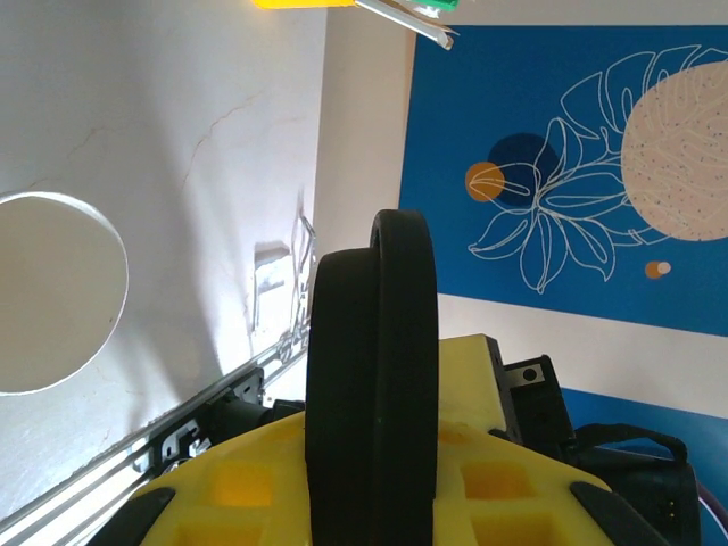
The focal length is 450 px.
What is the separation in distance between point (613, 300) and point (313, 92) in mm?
556

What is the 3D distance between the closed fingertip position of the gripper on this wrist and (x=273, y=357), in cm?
59.2

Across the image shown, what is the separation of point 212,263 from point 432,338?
44.3 cm

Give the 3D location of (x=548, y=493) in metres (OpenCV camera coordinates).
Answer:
(0.028, 0.033, 0.067)

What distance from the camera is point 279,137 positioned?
22.88 inches

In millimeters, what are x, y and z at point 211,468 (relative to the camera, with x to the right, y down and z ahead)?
(-25, 31, 71)

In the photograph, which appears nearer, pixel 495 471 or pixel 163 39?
pixel 495 471

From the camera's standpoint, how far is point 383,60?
70.9cm

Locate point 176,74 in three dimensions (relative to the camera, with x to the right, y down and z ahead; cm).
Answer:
(-16.6, -17.5, 39.1)

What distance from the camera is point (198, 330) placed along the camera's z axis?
47.9cm

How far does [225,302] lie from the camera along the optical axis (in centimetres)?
52.1

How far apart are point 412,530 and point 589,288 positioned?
0.713 meters

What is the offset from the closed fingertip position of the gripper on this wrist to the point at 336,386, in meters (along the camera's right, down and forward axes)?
(-0.007, -0.014, -0.011)

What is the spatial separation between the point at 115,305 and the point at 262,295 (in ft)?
1.230

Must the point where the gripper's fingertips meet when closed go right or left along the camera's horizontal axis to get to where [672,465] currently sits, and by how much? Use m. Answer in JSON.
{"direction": "right", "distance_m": 0.150}

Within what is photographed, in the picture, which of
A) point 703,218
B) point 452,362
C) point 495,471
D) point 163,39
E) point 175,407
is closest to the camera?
point 495,471

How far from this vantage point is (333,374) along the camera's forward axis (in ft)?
0.274

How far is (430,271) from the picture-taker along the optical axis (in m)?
0.084

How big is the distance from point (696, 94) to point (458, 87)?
324mm

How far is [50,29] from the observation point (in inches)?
11.11

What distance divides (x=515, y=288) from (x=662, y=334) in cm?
22.9

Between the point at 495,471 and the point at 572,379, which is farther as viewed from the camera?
the point at 572,379

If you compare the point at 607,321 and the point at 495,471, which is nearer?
the point at 495,471

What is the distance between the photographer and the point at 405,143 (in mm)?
723

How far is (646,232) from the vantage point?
65.8 cm

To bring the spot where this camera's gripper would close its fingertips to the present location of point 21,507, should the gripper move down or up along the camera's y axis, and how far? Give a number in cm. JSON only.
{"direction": "down", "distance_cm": 13.1}

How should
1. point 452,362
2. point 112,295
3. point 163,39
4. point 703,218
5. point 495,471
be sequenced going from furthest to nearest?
point 703,218 → point 163,39 → point 112,295 → point 452,362 → point 495,471
